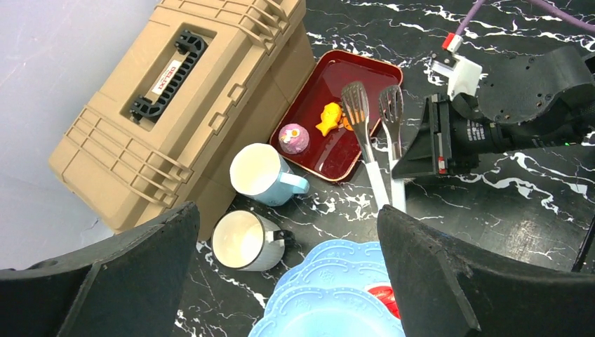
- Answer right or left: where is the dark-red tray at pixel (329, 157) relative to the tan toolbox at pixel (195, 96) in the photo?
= right
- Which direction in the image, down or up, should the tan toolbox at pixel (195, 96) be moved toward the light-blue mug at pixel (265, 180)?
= down
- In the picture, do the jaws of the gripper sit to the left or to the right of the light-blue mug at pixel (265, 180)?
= right
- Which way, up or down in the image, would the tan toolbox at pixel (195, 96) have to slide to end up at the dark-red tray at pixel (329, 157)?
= down
